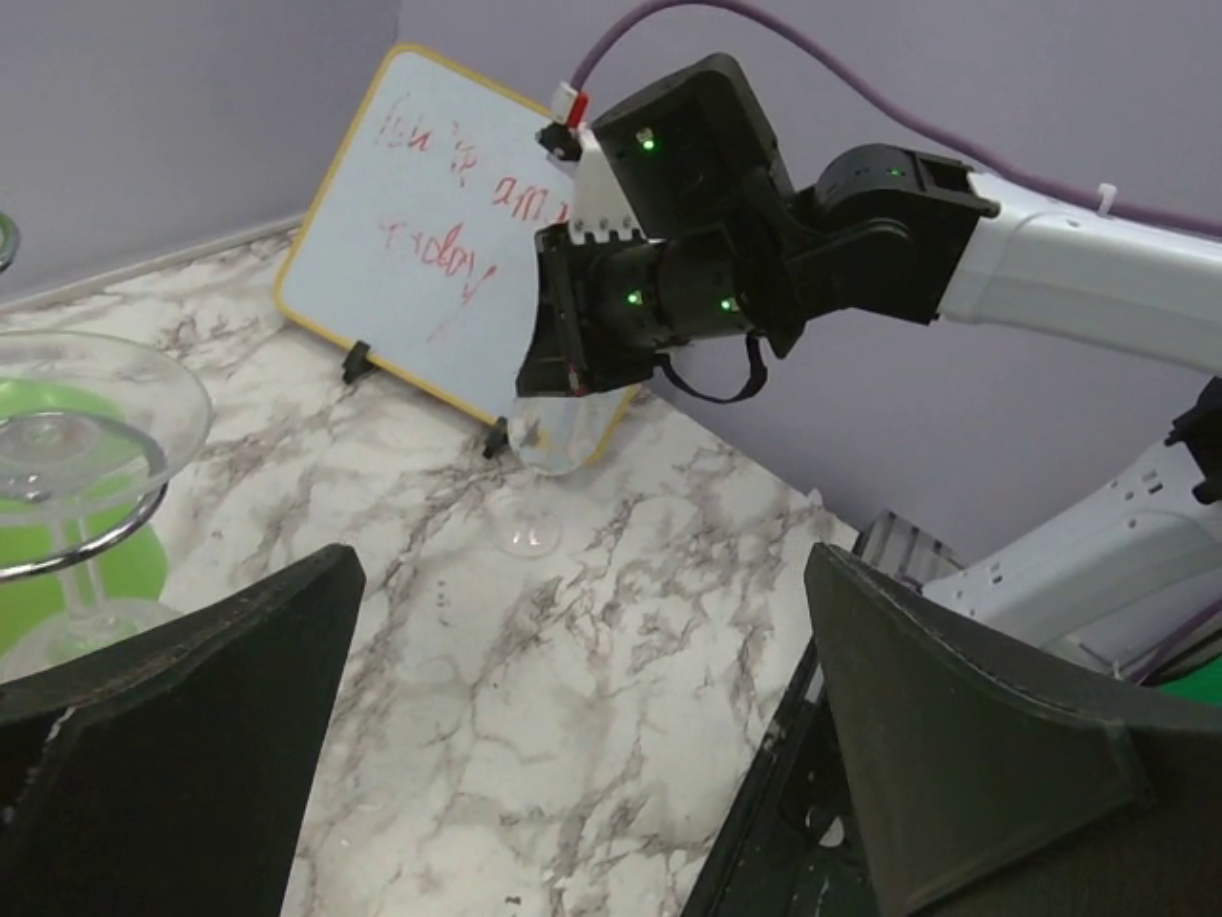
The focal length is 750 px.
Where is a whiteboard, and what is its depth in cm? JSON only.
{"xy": [409, 262], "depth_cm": 69.5}
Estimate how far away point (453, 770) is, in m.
0.489
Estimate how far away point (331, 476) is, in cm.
62.0
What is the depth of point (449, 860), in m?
0.451
